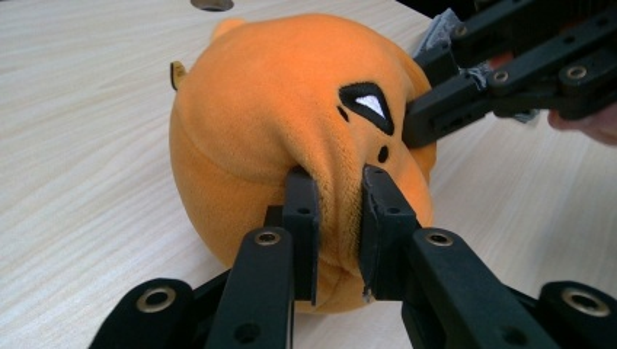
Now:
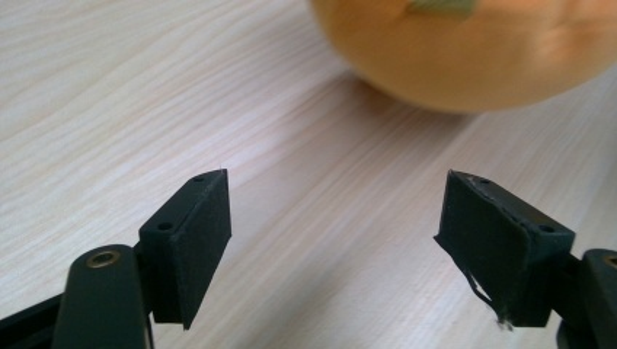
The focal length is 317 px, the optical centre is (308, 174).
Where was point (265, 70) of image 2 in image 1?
hidden
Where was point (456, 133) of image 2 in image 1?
hidden
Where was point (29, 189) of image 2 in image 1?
out of view
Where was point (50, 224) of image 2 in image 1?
out of view
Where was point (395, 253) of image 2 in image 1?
out of view
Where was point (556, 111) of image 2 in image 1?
[482, 209]
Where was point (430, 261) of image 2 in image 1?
out of view
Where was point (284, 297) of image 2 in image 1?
out of view
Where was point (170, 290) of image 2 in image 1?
on the gripper
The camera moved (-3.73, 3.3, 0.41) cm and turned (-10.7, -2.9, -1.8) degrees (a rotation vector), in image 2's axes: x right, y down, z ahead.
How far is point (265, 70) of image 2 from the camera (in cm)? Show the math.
Match in image 1: hidden, so can't triangulate
Estimated depth ≈ 20.3 cm
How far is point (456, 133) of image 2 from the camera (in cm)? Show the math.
Match in image 1: hidden, so can't triangulate
Estimated depth ≈ 20.3 cm
